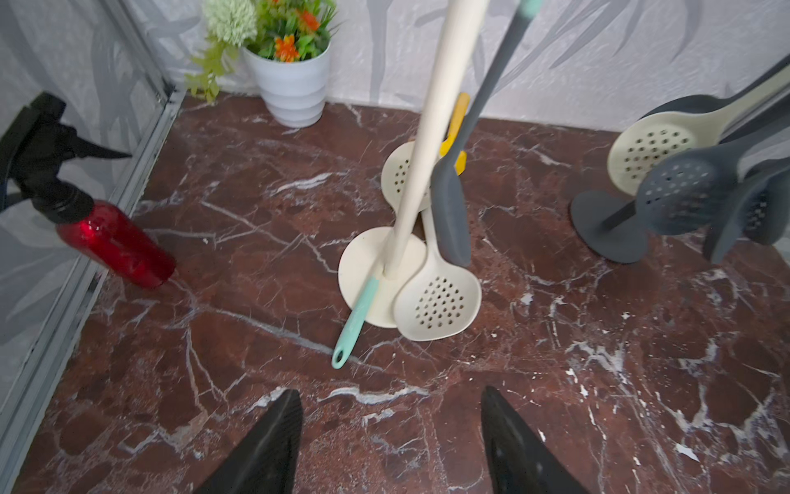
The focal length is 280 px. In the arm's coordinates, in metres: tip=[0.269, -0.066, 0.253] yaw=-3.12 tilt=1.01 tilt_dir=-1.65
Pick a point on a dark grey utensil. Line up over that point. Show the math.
Dark grey utensil: at (722, 235)
Spot straight below the gripper: (356, 415)
Error right in the picture ≈ 0.401 m
Error up in the picture ≈ 0.166 m
Picture right, in the arm's axes = (cos(yaw), sin(yaw)) = (cos(-3.12), sin(-3.12)) = (-1.000, -0.022)
Picture up, in the arm's axes = (-sin(yaw), cos(yaw)) = (0.022, -1.000)
Move = error right × picture right + error up × picture up = 0.401 × (-1.000, -0.022) + 0.166 × (0.022, -1.000) = (-0.397, -0.175) m
Goal = tip + move = (0.269, -0.066) + (-0.397, -0.175) = (-0.128, -0.241) m
Length of the move = √((-0.397)² + (-0.175)²) = 0.434 m
Already lined up (within 0.02 m)? 0.434 ≥ 0.02, so no
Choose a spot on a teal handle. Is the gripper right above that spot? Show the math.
Teal handle: at (347, 340)
Spot straight below the gripper: (356, 415)
Error right in the picture ≈ -0.017 m
Error up in the picture ≈ 0.070 m
Picture right, in the arm's axes = (cos(yaw), sin(yaw)) = (cos(-3.12), sin(-3.12)) = (-1.000, -0.022)
Picture up, in the arm's axes = (-sin(yaw), cos(yaw)) = (0.022, -1.000)
Move = error right × picture right + error up × picture up = -0.017 × (-1.000, -0.022) + 0.070 × (0.022, -1.000) = (0.019, -0.070) m
Goal = tip + move = (0.269, -0.066) + (0.019, -0.070) = (0.288, -0.136) m
Length of the move = √(0.019² + (-0.070)²) = 0.073 m
Lined up (within 0.02 m)? 0.073 ≥ 0.02, so no
